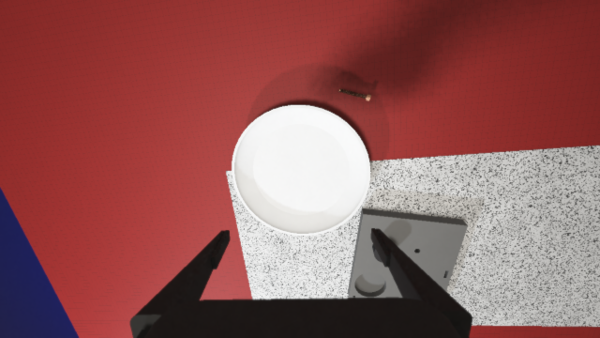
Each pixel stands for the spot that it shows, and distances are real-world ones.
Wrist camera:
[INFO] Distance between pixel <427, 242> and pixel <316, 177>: 7.9 inches
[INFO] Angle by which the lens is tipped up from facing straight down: 20 degrees
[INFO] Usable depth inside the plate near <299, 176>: 0.7 inches
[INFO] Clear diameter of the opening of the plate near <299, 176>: 7.8 inches
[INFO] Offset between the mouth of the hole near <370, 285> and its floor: 0.4 inches
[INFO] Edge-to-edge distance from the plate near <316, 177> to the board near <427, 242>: 0.5 inches
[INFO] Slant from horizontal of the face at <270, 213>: 29 degrees
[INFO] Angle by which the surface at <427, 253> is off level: 0 degrees
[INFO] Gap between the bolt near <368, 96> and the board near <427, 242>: 6.6 inches
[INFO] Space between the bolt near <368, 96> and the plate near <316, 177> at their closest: 1.3 inches
